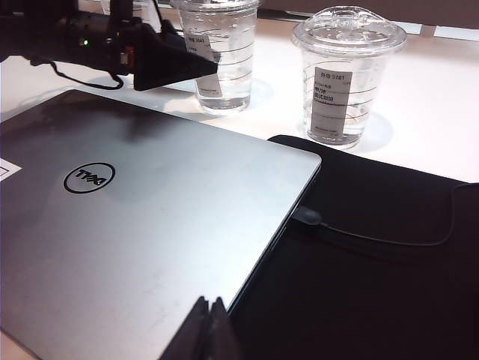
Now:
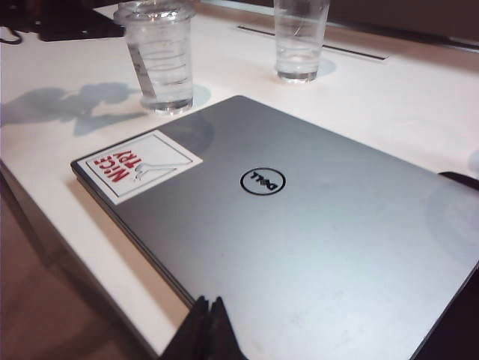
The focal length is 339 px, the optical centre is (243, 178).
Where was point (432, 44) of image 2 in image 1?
[272, 20]
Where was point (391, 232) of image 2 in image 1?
[216, 200]
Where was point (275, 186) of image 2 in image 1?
[103, 180]
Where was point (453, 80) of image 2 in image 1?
[289, 51]
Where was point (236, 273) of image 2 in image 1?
[49, 282]
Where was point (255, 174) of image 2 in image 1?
[82, 171]
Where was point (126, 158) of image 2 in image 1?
out of view
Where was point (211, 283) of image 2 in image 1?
[20, 300]
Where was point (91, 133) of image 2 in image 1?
out of view
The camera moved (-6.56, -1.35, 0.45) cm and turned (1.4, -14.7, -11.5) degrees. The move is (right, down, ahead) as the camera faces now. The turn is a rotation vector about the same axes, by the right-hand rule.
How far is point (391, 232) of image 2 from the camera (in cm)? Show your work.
Match in image 1: (216, 200)
Lens distortion: small
Without the rotation = (216, 200) rotated by (-1.4, 14.7, 11.5) degrees = (298, 212)
Shift in x = 298 - 391 = -93 px
Pixels from centre = 298 - 243 = 55 px
Depth = (focal length × move right - pixels from centre × move ahead) / shift = (339 × (-6.56) - 55 × 0.45) / (-93) = (-2223.84 - 24.75) / (-93) = -2248.59 / (-93) = 24.2 cm
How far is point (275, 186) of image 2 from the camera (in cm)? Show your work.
Match in image 1: (103, 180)
Lens distortion: small
Without the rotation = (103, 180) rotated by (-1.4, 14.7, 11.5) degrees = (198, 170)
Shift in x = 198 - 275 = -77 px
Pixels from centre = 198 - 243 = -45 px
Depth = (focal length × move right - pixels from centre × move ahead) / shift = (339 × (-6.56) - (-45) × 0.45) / (-77) = (-2223.84 - (-20.25)) / (-77) = -2203.59 / (-77) = 28.6 cm
